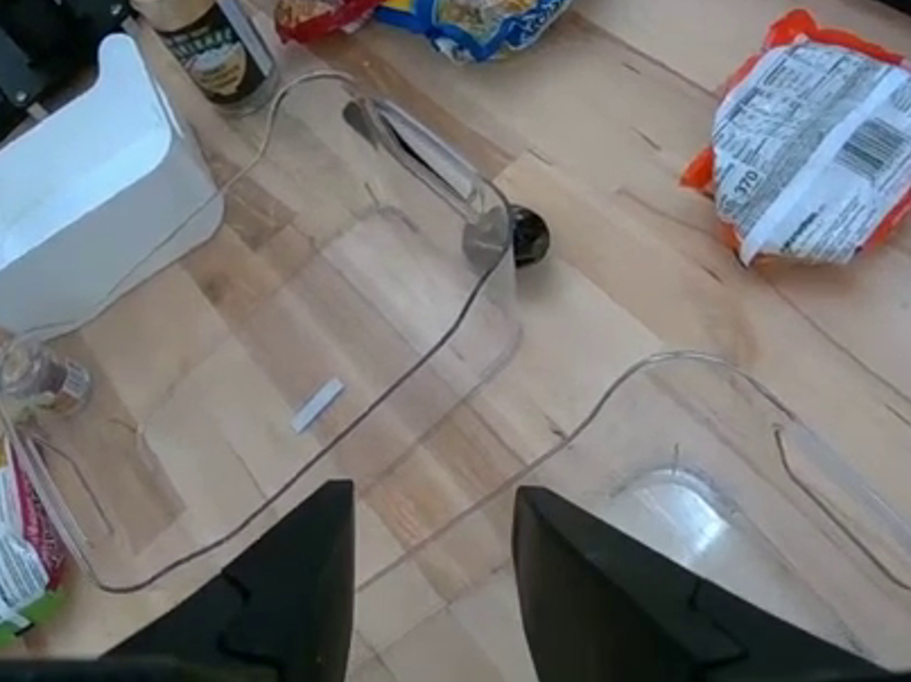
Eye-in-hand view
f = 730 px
How wide is the small food packet at [844, 125] where the fingers would close on it?
About 4 in, judging by the image.

